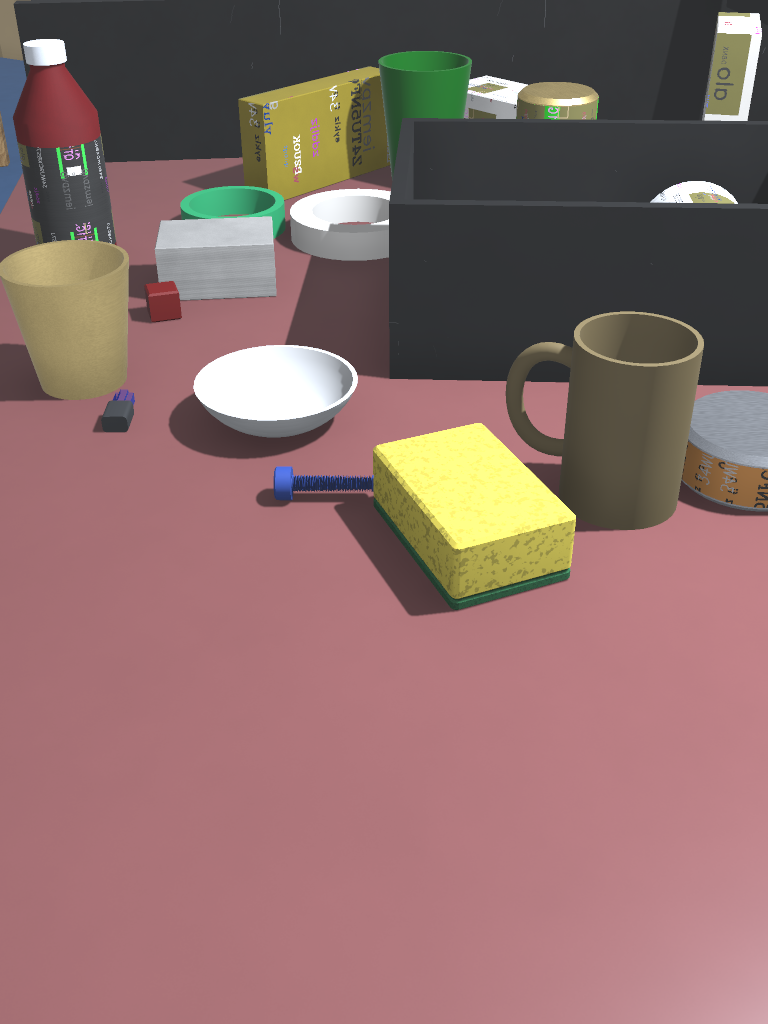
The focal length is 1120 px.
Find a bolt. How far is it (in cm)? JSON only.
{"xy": [315, 483], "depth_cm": 62.3}
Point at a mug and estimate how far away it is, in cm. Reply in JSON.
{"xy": [618, 415], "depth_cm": 56.7}
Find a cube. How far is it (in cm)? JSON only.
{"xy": [163, 301], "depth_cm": 82.3}
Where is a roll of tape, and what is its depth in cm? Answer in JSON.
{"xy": [342, 236], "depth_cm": 92.1}
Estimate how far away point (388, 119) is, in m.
1.051
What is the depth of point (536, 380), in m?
0.748
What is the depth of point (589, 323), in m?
0.594
